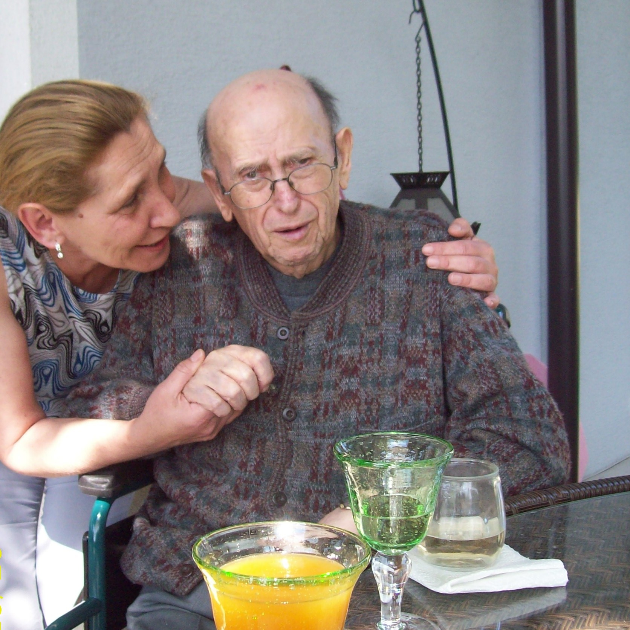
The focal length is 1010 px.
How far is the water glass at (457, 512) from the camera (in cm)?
99.9
